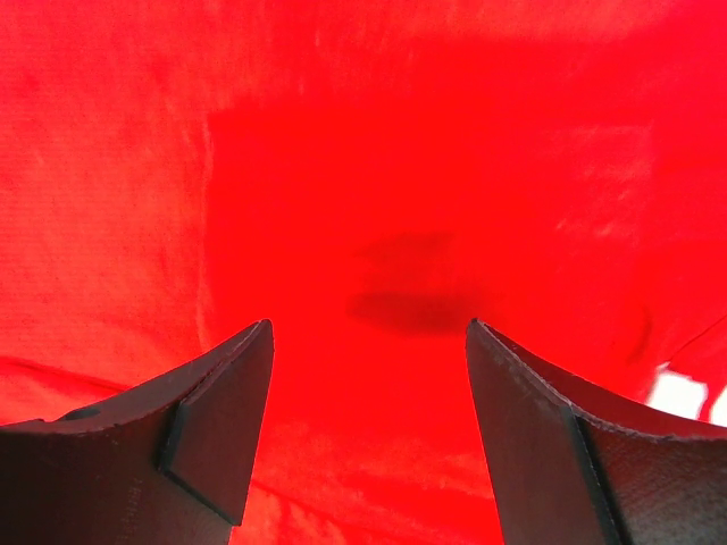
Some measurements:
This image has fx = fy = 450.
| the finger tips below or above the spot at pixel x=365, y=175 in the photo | below |
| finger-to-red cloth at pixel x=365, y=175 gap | 0.059 m |
